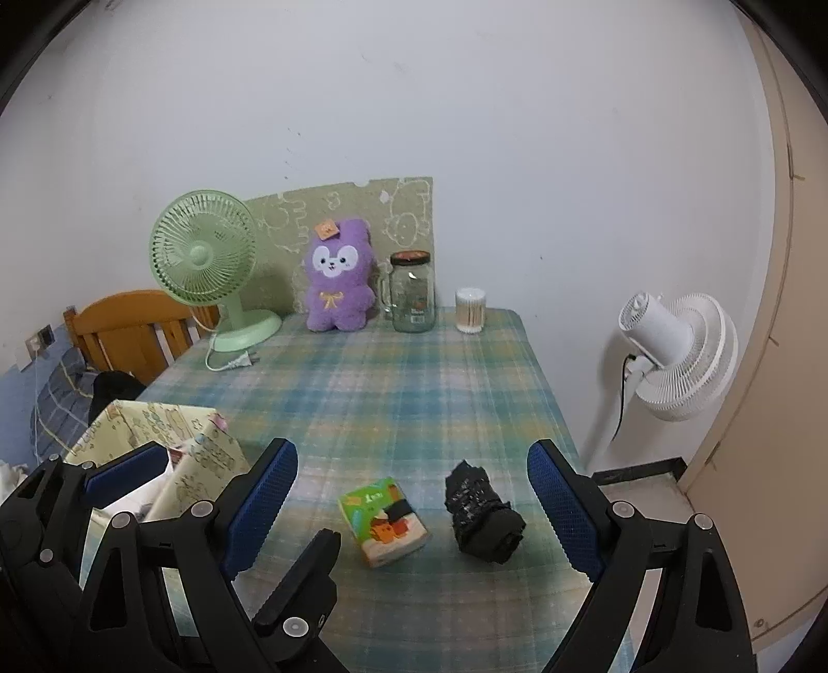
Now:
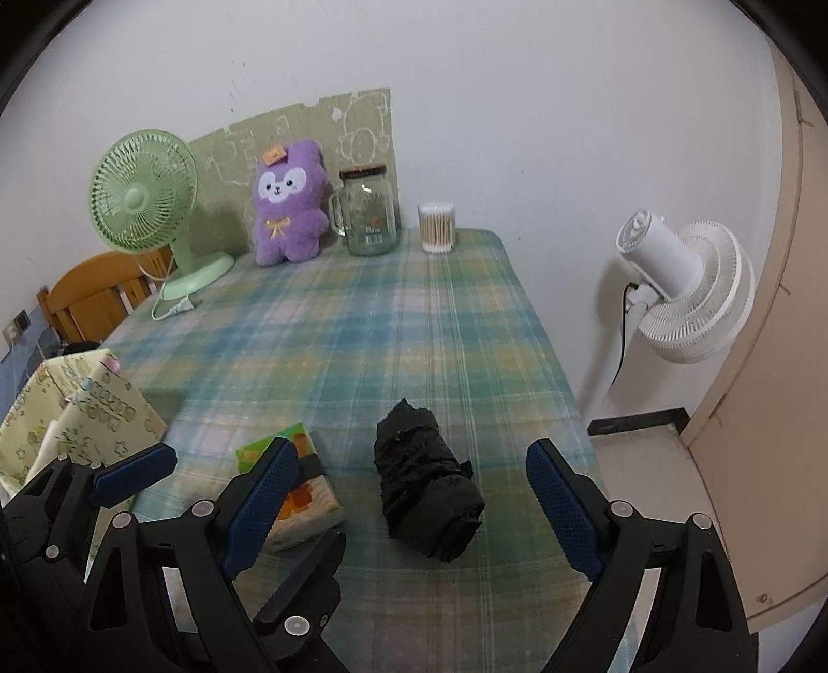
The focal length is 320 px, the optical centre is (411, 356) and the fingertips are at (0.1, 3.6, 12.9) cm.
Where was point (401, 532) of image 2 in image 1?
[470, 548]
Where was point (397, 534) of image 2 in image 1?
[467, 549]
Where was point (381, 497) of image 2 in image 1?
[452, 527]
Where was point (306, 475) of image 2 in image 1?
[400, 512]
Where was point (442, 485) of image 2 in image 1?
[499, 515]
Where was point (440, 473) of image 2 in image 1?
[495, 508]
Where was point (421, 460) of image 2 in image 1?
[481, 501]
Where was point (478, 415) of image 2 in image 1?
[513, 471]
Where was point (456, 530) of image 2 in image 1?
[508, 542]
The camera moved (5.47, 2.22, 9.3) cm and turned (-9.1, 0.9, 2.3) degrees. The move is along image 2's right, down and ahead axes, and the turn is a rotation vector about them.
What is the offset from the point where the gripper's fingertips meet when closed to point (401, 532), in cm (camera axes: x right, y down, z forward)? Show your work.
Match in image 1: (470, 548)
Lens distortion: too large to triangulate
Estimated depth ≈ 15.1 cm
Right of the camera ≈ -0.5 cm
Down from the camera ≈ 9.4 cm
From the fingertips = (right, down, depth) - fingertips = (-0.5, 9.4, 15.1) - (0.1, 3.6, 12.9) = (-0.6, 5.8, 2.2) cm
Between the fingers? no
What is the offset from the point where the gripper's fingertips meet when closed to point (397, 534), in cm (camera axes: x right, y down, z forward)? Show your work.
Match in image 1: (467, 549)
Lens distortion: too large to triangulate
Estimated depth ≈ 15.4 cm
Right of the camera ≈ -0.7 cm
Down from the camera ≈ 9.7 cm
From the fingertips = (right, down, depth) - fingertips = (-0.7, 9.7, 15.4) - (0.1, 3.6, 12.9) = (-0.8, 6.1, 2.5) cm
Between the fingers? no
